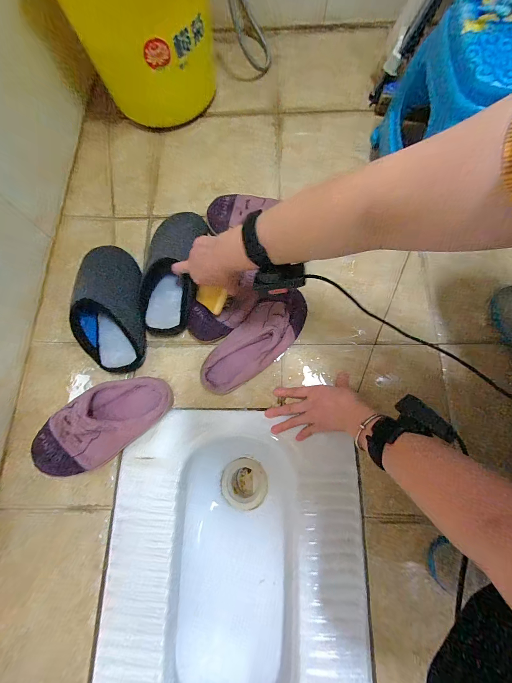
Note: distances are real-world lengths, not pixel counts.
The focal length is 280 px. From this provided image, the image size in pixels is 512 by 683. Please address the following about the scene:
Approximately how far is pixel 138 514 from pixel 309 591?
0.31 m

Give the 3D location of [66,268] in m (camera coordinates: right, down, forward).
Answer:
(-0.402, -0.156, 0.592)

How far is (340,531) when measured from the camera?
0.47 m

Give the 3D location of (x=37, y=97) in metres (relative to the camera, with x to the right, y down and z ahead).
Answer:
(-0.700, -0.783, 0.895)

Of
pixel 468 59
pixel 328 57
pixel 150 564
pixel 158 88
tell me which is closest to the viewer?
pixel 468 59

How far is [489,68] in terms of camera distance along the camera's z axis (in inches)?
14.44

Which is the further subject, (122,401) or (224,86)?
(224,86)

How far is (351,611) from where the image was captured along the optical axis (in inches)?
17.41

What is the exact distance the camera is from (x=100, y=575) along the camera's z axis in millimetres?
463

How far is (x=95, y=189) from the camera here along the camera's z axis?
25.52 inches

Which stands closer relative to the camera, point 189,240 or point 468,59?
point 468,59

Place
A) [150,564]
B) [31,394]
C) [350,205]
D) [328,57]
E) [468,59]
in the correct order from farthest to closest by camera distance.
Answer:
[328,57] > [31,394] > [150,564] > [468,59] > [350,205]

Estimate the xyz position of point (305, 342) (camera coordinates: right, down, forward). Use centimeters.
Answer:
(9.8, 0.3, 55.1)

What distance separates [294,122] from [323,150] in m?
0.11

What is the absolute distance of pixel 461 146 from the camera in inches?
7.63

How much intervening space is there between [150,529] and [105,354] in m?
0.32

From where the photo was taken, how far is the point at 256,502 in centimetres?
58.5

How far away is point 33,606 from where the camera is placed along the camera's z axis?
1.434 feet

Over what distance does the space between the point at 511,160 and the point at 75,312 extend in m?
0.56

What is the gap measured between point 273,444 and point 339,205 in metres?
0.40

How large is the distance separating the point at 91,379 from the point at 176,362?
0.548ft

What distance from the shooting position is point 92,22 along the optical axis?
0.51 m

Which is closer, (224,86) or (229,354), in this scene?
(229,354)
